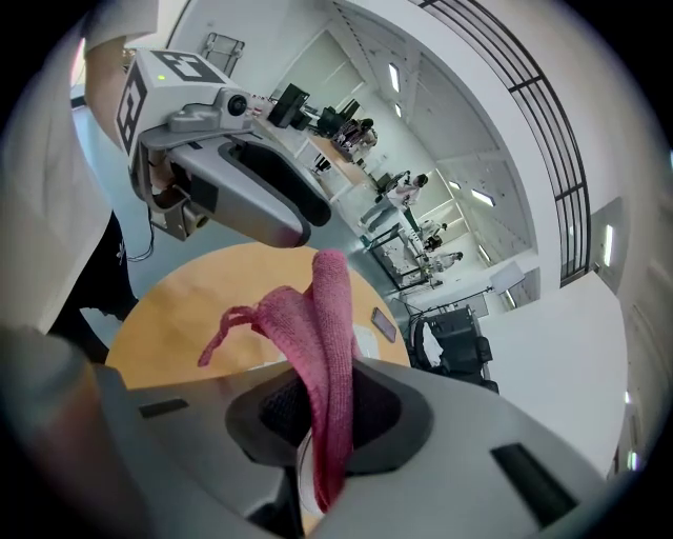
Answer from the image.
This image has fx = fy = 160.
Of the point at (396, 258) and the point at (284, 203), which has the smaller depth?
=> the point at (284, 203)
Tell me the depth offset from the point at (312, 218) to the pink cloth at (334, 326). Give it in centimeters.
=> -3.2cm
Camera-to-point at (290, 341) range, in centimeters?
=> 8.7cm
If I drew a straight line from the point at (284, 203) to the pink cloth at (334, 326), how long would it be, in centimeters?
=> 7.9cm
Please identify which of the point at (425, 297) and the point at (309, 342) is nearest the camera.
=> the point at (309, 342)
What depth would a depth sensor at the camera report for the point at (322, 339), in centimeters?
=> 9.3cm
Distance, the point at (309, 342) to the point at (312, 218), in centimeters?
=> 9.6cm
